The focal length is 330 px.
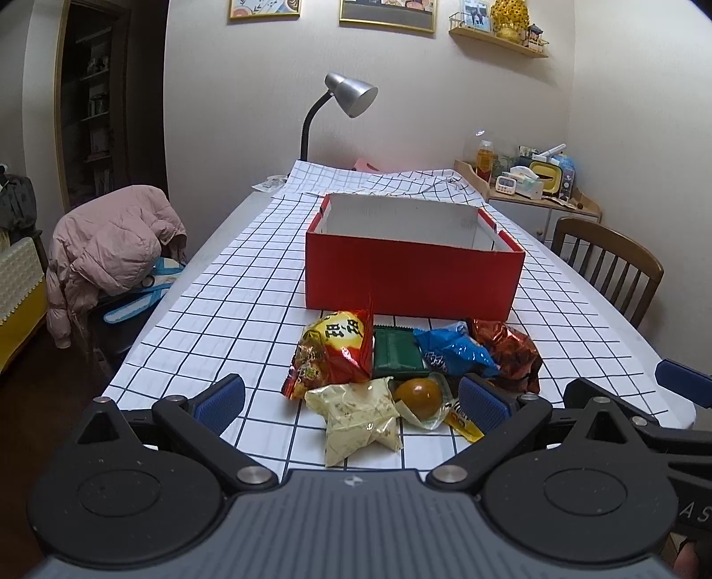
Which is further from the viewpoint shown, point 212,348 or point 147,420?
point 212,348

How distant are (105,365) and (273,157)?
1058mm

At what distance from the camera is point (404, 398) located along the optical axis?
282 millimetres

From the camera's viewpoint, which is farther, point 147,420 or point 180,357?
point 180,357

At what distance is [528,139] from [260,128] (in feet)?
3.851

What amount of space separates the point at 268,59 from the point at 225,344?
120.9 cm

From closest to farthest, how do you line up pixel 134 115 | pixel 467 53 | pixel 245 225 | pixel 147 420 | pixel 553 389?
pixel 147 420 → pixel 553 389 → pixel 245 225 → pixel 467 53 → pixel 134 115

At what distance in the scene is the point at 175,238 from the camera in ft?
3.713

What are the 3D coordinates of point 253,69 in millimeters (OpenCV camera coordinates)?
(-393, -898, 1052)

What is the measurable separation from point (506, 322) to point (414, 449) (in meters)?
0.259

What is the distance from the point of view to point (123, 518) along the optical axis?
0.038 metres

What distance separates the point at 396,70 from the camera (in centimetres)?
109.9

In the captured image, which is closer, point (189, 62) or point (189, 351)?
point (189, 351)

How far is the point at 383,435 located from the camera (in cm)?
25.0

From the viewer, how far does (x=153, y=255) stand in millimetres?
933

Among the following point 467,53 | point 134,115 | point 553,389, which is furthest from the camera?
point 134,115

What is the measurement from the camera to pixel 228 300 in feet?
1.467

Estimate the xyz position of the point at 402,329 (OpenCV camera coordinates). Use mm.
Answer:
(56, 37, 369)

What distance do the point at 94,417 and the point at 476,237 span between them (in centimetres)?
59.7

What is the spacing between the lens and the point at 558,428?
7.9 centimetres

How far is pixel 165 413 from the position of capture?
80mm

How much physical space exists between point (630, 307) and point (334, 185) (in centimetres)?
114.5

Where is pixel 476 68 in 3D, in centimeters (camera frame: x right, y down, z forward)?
(52.0, -96.0, 109.2)
